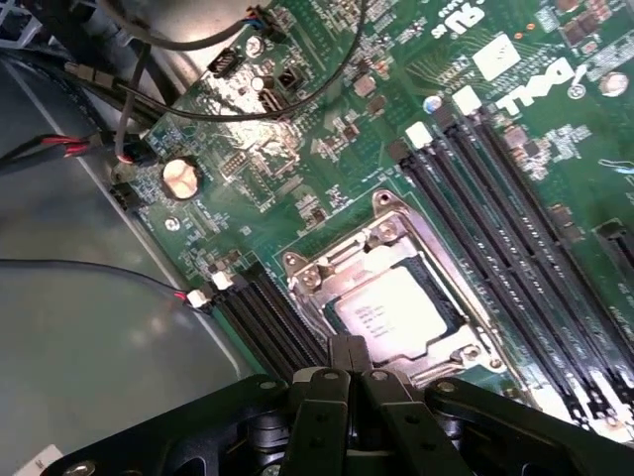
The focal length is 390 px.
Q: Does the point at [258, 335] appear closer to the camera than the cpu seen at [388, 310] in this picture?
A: nope
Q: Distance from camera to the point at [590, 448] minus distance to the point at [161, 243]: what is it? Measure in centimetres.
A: approximately -14.7 cm
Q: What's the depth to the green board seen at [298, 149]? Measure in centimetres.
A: approximately 18.3 cm
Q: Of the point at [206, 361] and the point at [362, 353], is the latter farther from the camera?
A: nope
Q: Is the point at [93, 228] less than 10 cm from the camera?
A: nope
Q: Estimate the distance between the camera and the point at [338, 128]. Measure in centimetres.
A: approximately 17.5 cm
